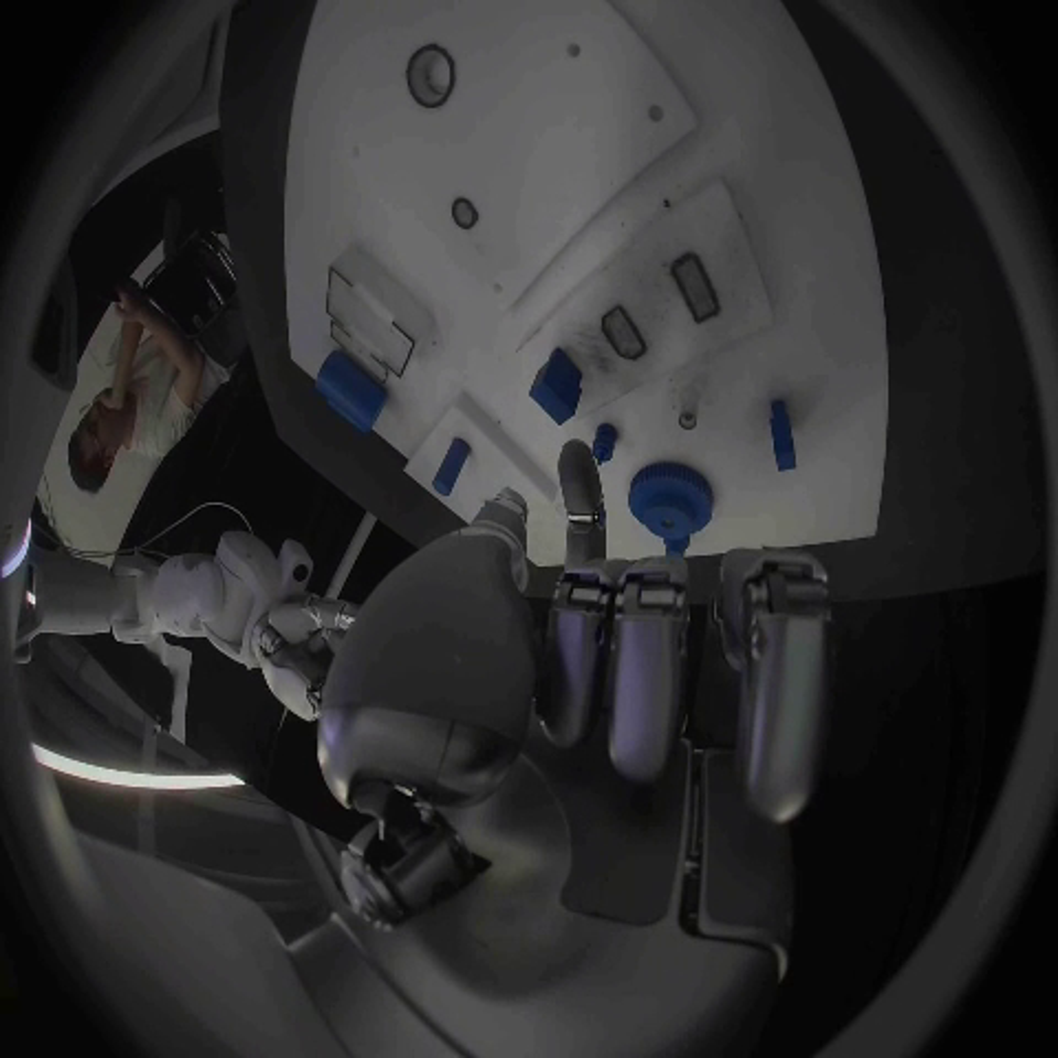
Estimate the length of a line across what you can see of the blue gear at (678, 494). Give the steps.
Physical span ≈ 4.7 cm
Edges: (648, 525), (699, 473)
Span in pixels = √((699 − 648)² + (525 − 473)²) = 73 px
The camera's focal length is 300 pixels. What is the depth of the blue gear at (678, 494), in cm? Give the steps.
Distance = focal length × physical span / span in pixels = 300 × 4.7 / 73 = 19.3 cm
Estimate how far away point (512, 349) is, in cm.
16.2
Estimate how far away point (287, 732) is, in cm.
87.1
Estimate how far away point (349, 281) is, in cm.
12.9
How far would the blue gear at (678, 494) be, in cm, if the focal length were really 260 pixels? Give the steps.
Distance = focal length × physical span / span in pixels = 260 × 4.7 / 73 = 16.7 cm
